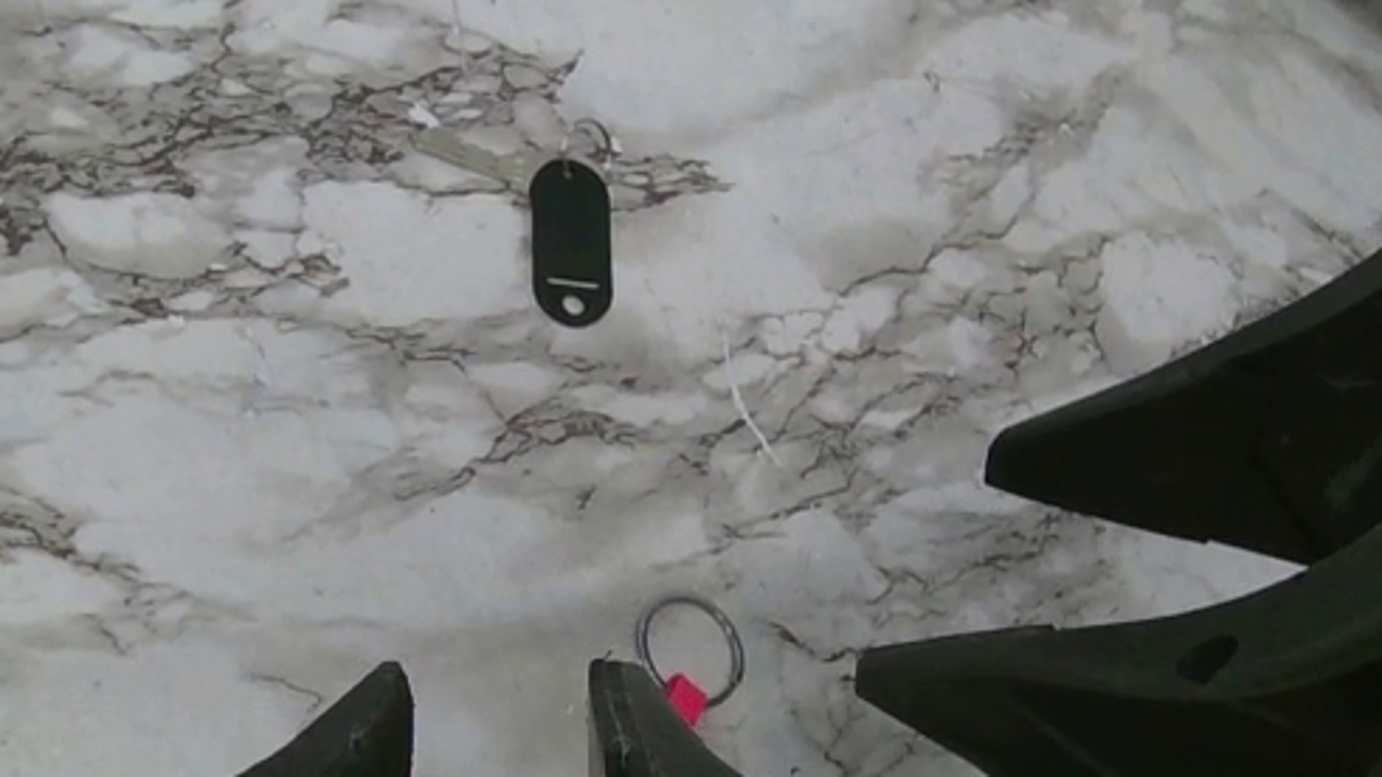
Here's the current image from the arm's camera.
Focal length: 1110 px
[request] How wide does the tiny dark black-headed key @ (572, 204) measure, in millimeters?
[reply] 21 mm.
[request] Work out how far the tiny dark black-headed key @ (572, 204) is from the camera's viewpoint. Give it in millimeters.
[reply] 299 mm.
